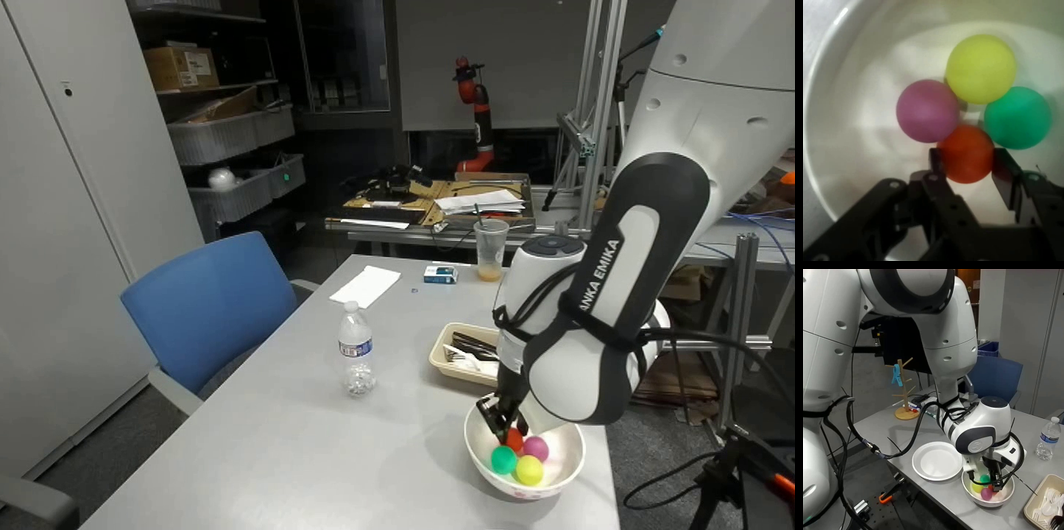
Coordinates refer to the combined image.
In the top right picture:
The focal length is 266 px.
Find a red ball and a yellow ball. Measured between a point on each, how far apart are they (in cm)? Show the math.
Red ball: pixel (968, 155), depth ≈ 16.3 cm
Yellow ball: pixel (981, 69), depth ≈ 14.7 cm
Difference across the image ≈ 5.0 cm
Depth difference = 16.3 - 14.7 = 1.6 cm
Straight-line distance = sqrt(difference across the image^2 + depth difference^2) = sqrt(5.0^2 + 1.6^2) = 5.2 cm
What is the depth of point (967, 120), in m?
0.192
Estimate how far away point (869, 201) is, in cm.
10.8
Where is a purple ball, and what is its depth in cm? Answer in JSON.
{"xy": [928, 111], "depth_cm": 15.8}
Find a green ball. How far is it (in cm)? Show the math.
Pixel: (1018, 117)
Edges: (992, 139), (1046, 100)
Span in pixels = sqrt((1046 - 992)^2 + (139 - 100)^2) = 67 px
Actual span ≈ 4.0 cm
Distance from the camera = focal length * actual span / span in pixels = 266 * 4.0 / 67 = 15.9 cm
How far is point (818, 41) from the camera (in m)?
0.181
